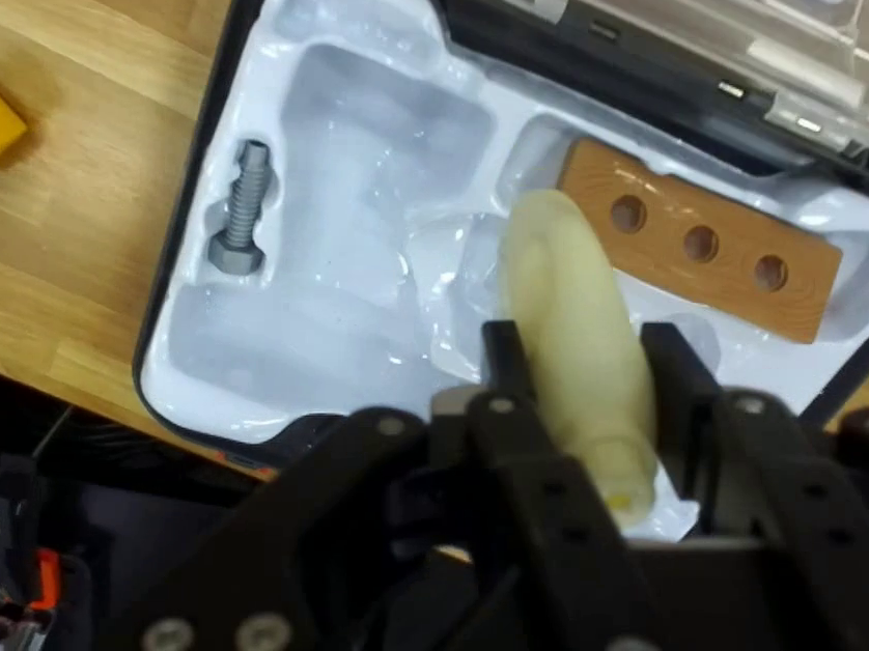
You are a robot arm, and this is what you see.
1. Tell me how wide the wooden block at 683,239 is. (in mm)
39
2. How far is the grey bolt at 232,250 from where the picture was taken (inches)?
10.9
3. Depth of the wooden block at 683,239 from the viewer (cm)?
28.3
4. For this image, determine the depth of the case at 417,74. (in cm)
25.7
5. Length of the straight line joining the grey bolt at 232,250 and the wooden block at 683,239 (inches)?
6.5
